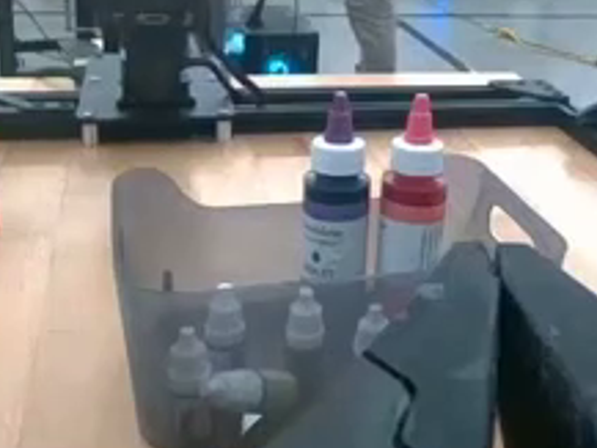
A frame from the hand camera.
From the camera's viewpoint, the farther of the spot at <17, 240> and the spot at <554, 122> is the spot at <554, 122>.
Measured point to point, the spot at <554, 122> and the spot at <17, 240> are 49.6 centimeters apart.
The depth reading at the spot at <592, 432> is 6.9 centimeters.
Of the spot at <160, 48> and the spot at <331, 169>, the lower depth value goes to the spot at <331, 169>.
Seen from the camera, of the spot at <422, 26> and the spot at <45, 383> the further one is the spot at <422, 26>.
